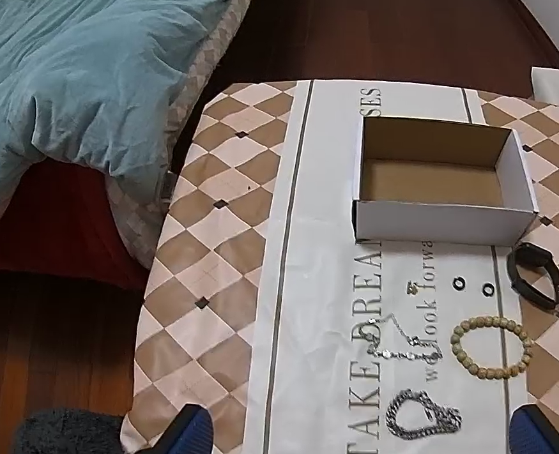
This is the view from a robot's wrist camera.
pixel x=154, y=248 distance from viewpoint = 61 centimeters
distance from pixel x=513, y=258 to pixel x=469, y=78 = 114 centimeters
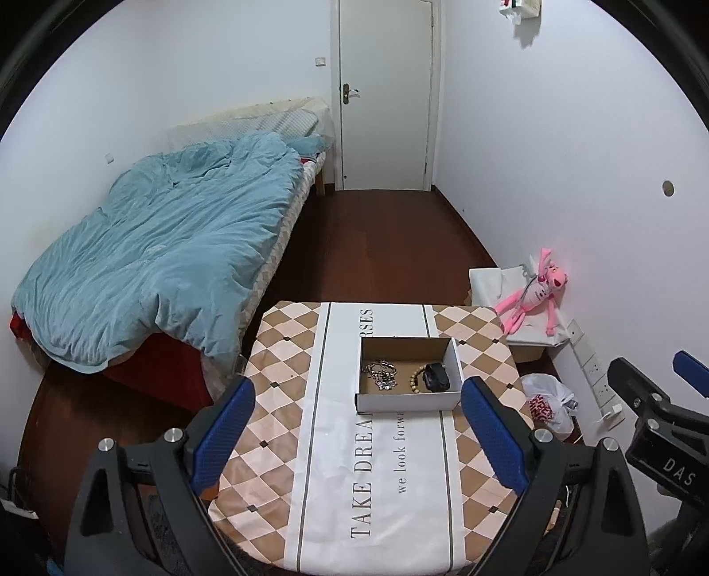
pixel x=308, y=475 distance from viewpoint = 37 centimeters
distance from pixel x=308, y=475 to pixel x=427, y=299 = 113 centimeters
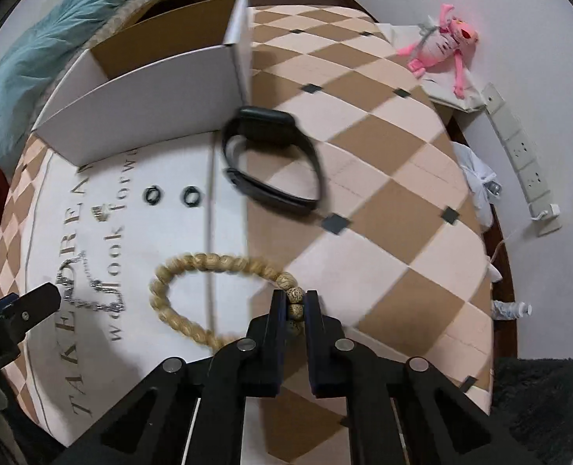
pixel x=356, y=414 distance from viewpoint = 5 centimeters
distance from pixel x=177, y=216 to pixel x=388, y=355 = 16 centimeters
